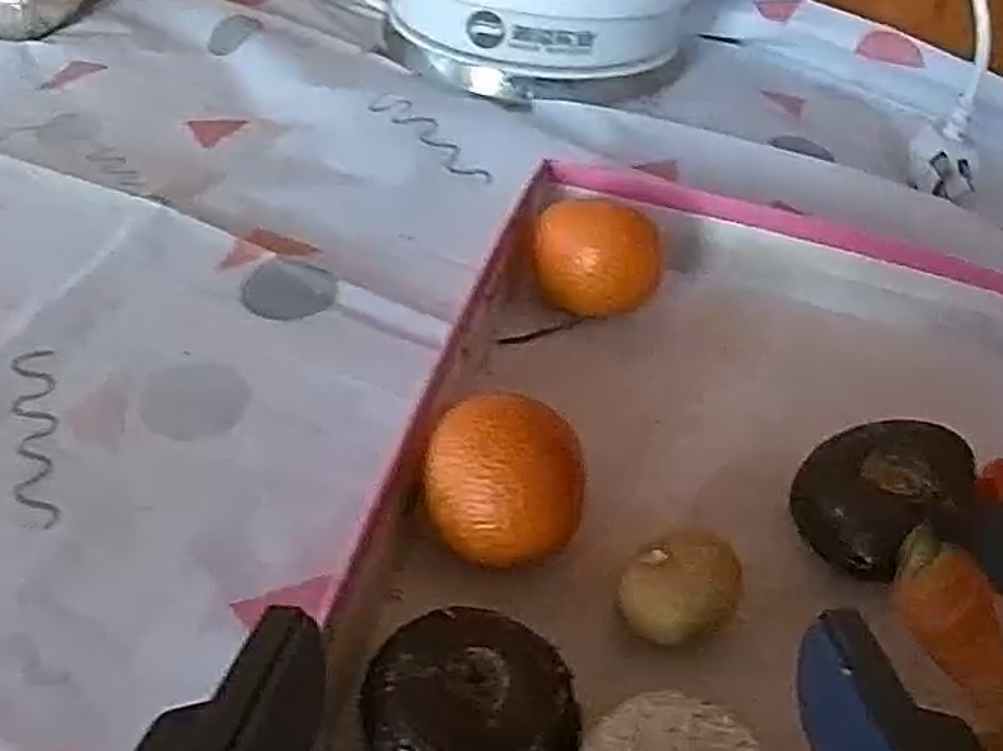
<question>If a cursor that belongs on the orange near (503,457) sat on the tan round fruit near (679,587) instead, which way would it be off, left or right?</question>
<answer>Right.</answer>
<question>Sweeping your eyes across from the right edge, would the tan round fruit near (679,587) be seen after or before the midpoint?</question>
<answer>Before.</answer>
